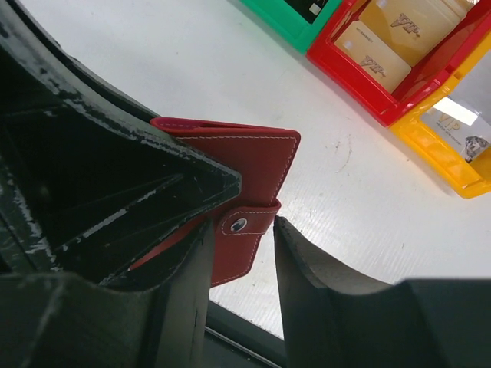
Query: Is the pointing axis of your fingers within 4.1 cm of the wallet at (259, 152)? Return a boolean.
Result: True
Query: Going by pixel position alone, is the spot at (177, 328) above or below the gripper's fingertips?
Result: Below
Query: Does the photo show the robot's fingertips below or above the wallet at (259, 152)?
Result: Below
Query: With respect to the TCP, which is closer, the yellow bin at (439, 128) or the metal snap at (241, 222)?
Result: The metal snap
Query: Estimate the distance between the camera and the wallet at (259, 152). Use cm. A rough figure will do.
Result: 14 cm
